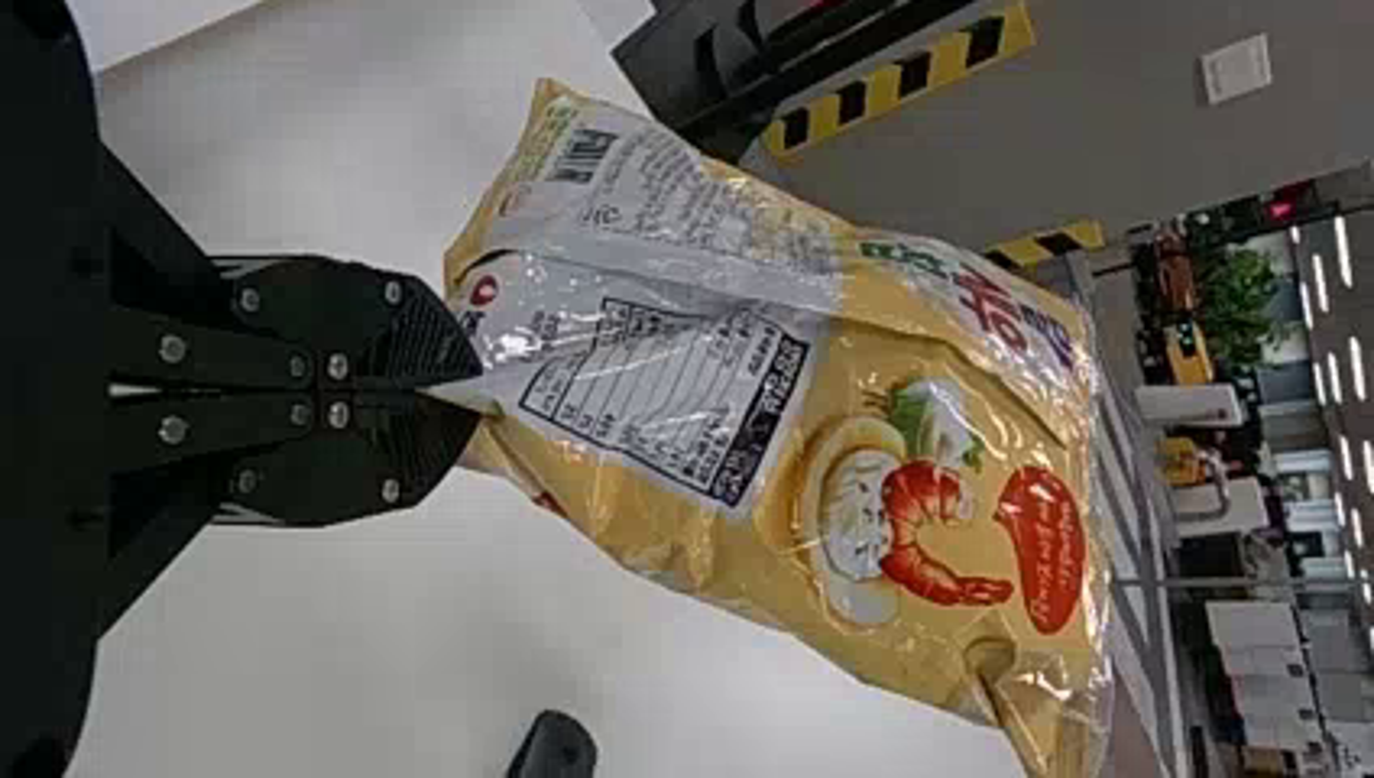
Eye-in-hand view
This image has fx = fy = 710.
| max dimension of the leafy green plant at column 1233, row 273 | 143 cm |
